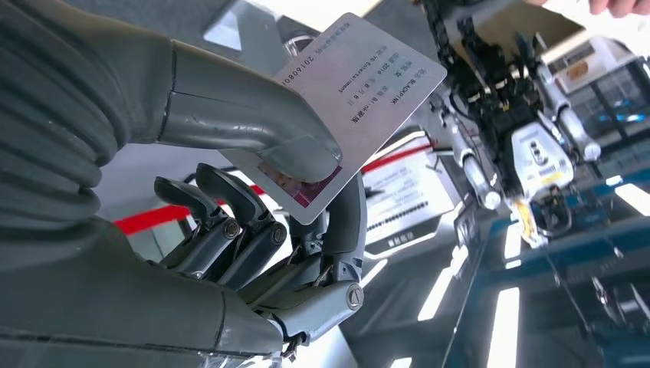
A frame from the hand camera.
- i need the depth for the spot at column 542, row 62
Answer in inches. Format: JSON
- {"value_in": 73.0}
